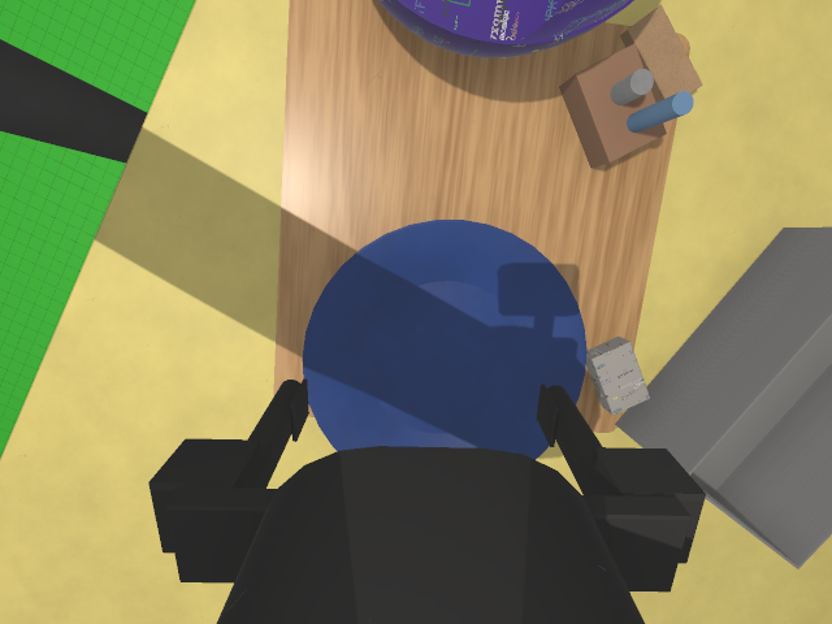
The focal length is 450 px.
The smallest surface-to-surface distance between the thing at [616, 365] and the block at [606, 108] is 167 millimetres.
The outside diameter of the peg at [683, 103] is 16 millimetres.
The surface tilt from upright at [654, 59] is 89 degrees.
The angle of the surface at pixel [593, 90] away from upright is 90 degrees.
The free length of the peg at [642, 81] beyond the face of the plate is 30 millimetres.
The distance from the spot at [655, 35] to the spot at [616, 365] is 294 millimetres.
